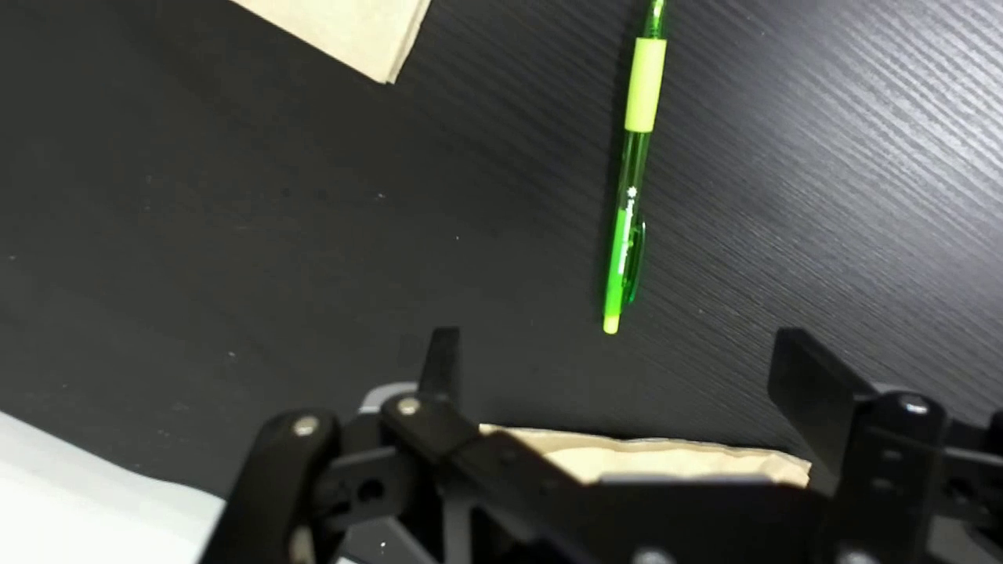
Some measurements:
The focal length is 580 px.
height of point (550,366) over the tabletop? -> About 0.0 cm.
